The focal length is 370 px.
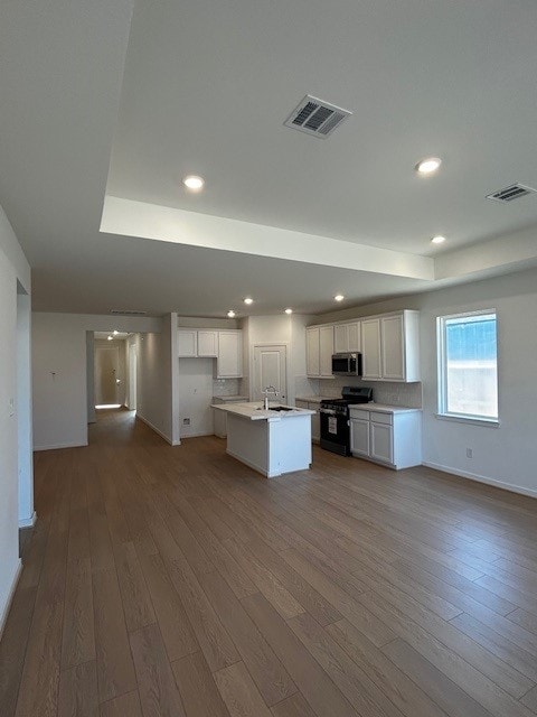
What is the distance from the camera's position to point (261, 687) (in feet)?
5.77

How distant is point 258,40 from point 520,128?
157 centimetres

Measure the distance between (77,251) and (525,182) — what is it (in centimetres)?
363

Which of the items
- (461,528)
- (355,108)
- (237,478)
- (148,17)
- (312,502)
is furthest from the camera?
(237,478)

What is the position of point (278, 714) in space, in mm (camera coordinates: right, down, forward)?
(42, 1562, 1618)

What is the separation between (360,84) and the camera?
1.72 m

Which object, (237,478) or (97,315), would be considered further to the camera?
(97,315)

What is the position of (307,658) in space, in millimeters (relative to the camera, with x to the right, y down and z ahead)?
(203, 1576, 1938)

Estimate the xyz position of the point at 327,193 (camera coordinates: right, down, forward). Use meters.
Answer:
(0.45, -1.25, 2.80)

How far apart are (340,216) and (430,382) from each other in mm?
3219

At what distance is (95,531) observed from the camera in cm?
345

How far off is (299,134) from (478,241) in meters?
2.84

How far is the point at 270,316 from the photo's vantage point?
7.83 meters

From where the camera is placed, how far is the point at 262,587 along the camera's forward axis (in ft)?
8.39

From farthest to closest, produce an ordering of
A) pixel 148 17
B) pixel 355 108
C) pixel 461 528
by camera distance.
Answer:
pixel 461 528 > pixel 355 108 > pixel 148 17

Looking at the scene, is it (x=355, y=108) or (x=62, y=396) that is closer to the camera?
(x=355, y=108)

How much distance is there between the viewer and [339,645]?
2.02m

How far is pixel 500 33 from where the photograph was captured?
4.87ft

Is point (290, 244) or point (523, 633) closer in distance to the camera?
point (523, 633)

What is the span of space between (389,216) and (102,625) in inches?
145

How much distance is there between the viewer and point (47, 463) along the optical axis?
584cm

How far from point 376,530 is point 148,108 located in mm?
3630

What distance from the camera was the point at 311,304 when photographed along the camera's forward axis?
6.47m
